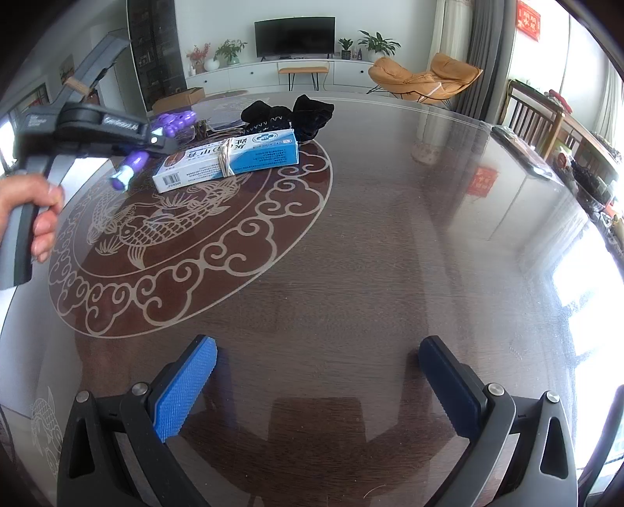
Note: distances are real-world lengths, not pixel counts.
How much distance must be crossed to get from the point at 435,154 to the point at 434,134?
0.076 m

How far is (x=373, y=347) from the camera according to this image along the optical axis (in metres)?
0.113

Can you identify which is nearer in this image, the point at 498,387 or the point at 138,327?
the point at 498,387

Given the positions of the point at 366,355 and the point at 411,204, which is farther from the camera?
the point at 411,204

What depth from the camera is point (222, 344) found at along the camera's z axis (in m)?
0.113

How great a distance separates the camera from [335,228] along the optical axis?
0.160 meters

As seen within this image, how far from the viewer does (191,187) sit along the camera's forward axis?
0.641 ft

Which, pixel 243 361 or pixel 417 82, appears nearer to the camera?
pixel 243 361

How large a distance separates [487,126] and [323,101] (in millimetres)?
368

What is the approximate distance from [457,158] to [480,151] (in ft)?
0.270

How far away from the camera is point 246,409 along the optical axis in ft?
0.311

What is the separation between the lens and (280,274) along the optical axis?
0.139m

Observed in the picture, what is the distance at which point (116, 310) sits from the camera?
4.76 inches

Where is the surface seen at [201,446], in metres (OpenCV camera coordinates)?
(-0.054, 0.085, 0.081)

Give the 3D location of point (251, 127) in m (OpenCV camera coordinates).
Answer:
(-0.067, -0.148, 0.216)

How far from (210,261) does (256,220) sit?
0.145ft

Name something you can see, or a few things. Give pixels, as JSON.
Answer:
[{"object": "round brown glass table", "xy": [371, 233]}]

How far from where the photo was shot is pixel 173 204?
0.597 feet
